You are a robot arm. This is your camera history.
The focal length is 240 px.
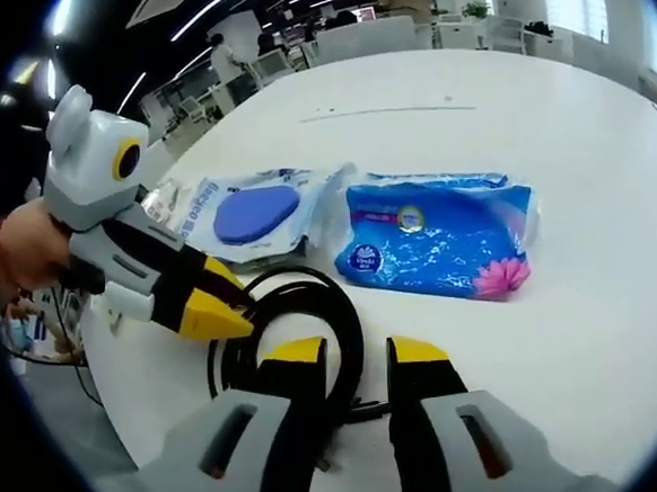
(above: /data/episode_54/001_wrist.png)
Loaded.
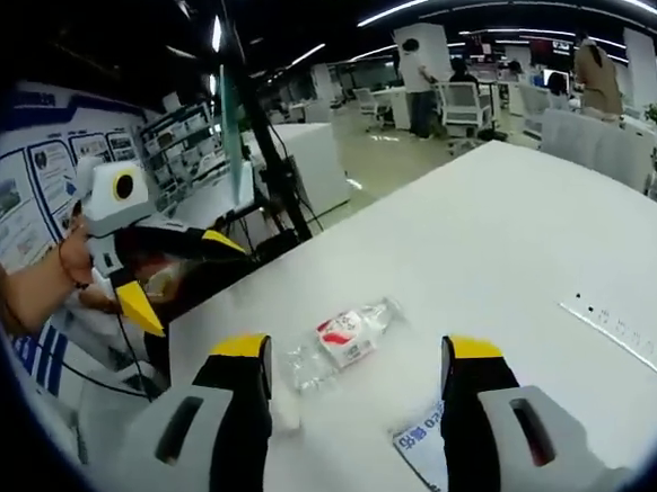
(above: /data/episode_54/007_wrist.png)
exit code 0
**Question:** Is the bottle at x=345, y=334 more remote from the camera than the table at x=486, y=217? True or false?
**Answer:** False

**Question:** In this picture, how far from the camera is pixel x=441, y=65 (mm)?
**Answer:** Roughly 3461 mm

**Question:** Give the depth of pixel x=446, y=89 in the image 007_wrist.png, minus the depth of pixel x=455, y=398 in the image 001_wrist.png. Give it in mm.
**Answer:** 1996 mm

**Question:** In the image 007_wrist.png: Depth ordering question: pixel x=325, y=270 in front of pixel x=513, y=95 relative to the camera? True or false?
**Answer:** True

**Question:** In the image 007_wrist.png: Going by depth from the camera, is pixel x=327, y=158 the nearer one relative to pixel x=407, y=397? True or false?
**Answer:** False

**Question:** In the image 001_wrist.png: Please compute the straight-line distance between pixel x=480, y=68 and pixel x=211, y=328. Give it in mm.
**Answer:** Roughly 669 mm

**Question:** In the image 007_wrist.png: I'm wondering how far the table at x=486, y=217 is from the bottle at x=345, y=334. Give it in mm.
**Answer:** Roughly 366 mm

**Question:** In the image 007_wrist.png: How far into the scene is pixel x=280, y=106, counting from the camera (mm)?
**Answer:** Roughly 4367 mm

